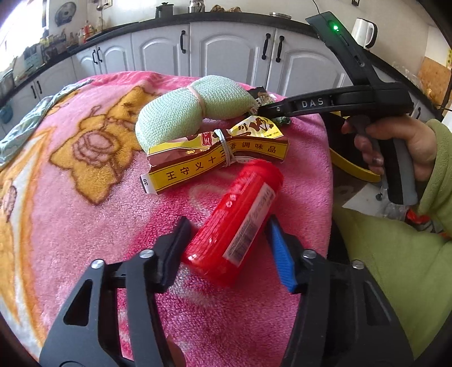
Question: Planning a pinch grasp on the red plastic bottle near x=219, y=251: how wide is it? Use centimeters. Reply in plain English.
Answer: The real width of the red plastic bottle near x=219, y=251 is roughly 3.1 centimeters.

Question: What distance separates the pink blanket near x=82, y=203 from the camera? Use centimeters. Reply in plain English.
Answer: Relative to the camera, the pink blanket near x=82, y=203 sits at a depth of 12.0 centimeters.

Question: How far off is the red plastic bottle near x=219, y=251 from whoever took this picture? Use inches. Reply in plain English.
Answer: The camera sees the red plastic bottle near x=219, y=251 at a depth of 3.3 inches.

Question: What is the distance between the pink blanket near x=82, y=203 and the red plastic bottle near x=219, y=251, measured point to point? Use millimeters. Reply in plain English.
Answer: distance from the pink blanket near x=82, y=203 to the red plastic bottle near x=219, y=251 is roughly 135 millimeters

